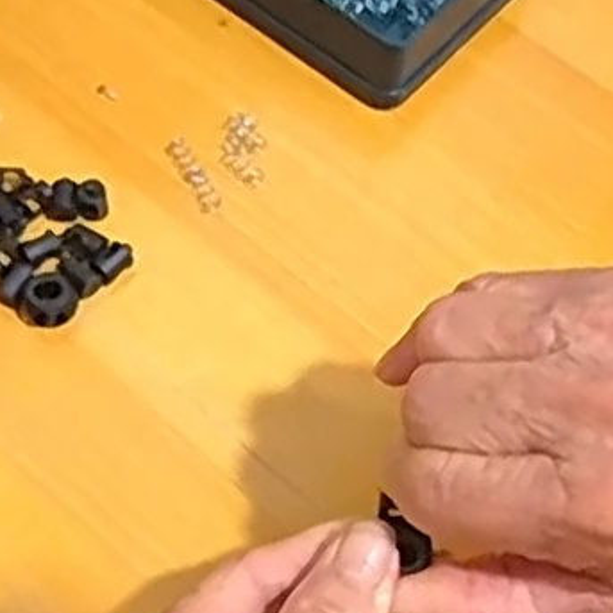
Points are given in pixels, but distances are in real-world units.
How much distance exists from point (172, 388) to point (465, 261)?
113 millimetres

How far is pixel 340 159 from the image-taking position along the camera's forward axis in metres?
0.412

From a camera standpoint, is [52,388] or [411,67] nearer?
[52,388]

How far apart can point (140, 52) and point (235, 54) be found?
0.118 feet

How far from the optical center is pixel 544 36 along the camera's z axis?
447 millimetres

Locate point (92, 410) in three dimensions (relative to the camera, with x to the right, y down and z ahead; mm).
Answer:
(-69, 34, 355)

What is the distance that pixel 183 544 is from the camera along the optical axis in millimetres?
334

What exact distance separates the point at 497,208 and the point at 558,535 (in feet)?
0.628

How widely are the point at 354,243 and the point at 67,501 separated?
0.134 metres

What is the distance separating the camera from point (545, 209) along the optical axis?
0.408 metres

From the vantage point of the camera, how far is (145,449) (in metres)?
0.350

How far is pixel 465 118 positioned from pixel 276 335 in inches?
4.67

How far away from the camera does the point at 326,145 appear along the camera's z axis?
41.5cm

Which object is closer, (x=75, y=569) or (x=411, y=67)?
(x=75, y=569)

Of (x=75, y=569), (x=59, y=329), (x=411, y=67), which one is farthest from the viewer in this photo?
(x=411, y=67)

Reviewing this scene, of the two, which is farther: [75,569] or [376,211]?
[376,211]

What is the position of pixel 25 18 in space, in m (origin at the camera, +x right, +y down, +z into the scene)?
(-0.107, -0.109, 0.436)

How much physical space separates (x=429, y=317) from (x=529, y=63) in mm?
207

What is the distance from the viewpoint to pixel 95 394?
0.358 metres

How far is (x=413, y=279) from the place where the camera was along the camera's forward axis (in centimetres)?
38.6

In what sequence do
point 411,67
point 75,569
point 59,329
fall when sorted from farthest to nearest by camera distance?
point 411,67 > point 59,329 > point 75,569

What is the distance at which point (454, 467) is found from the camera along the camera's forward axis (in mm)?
248

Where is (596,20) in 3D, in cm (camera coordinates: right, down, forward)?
(11.6, -11.3, 45.8)
